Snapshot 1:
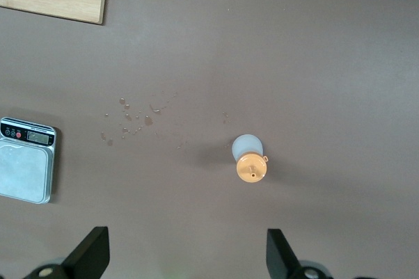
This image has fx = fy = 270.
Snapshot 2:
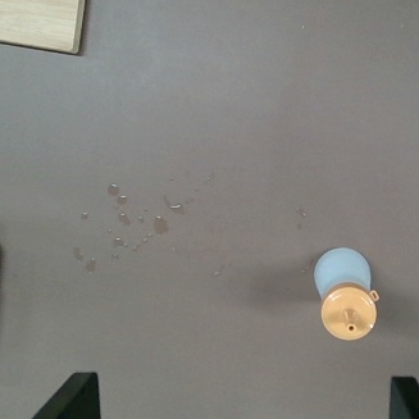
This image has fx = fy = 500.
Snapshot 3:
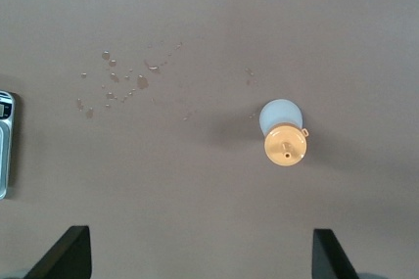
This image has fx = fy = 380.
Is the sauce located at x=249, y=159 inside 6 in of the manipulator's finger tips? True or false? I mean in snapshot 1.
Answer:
false
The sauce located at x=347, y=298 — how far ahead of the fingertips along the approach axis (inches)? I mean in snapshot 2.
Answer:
approximately 11.9 in
